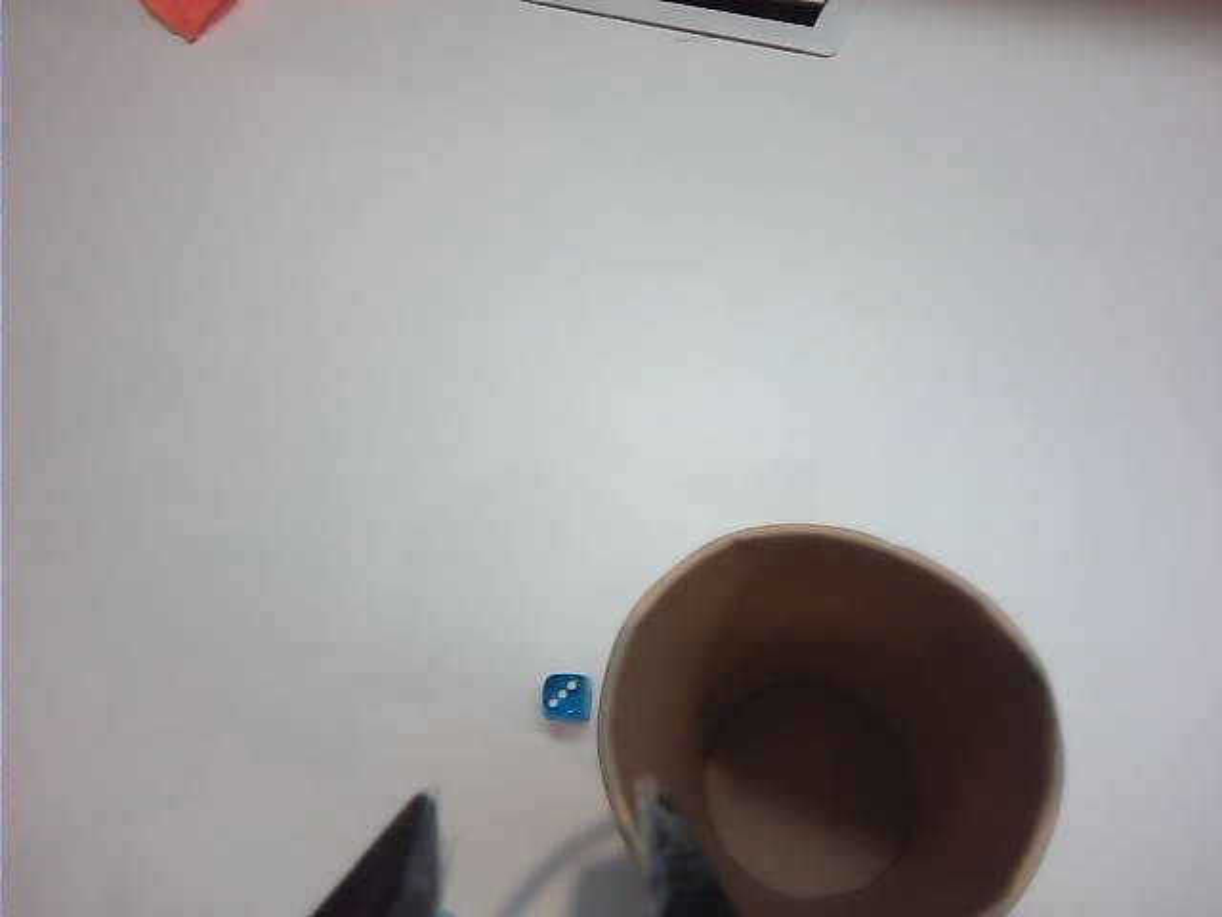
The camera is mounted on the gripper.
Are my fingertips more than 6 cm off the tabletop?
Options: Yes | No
Yes

